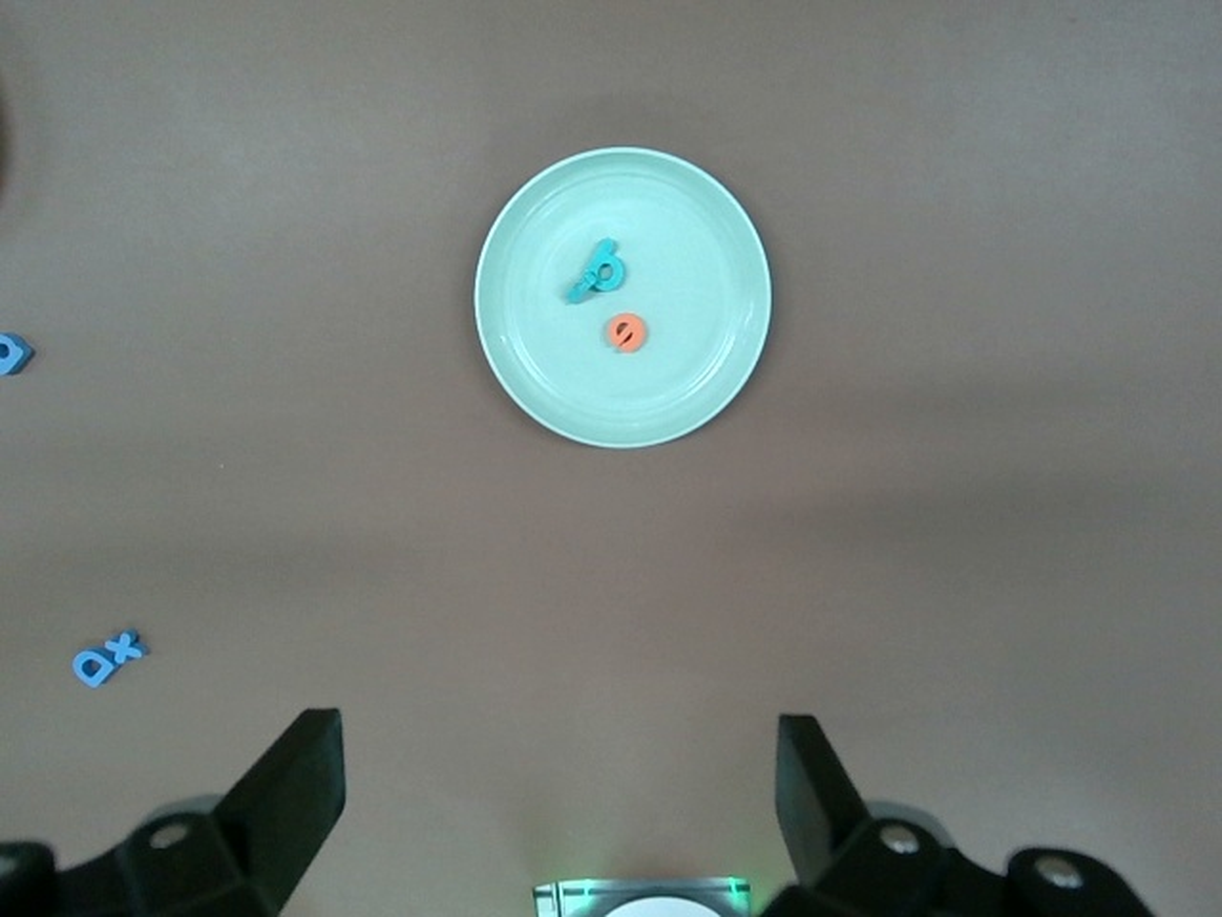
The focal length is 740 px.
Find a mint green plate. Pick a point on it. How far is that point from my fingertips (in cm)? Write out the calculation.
Where the fingertips would meet: pixel (567, 730), depth ≈ 16.4 cm
Mint green plate: pixel (697, 285), depth ≈ 51.0 cm
Forward = object depth − fingertip depth = 51.0 − 16.4 = 34.6 cm
Right of the fingertips ≈ 6.7 cm
Down from the fingertips ≈ -18.1 cm
Total distance = √(forward² + right² + down²) = √(34.6² + 6.7² + (-18.1)²) = 39.6 cm
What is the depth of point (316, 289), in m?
0.521
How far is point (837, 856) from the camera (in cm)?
10.6
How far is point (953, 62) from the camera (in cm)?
47.0
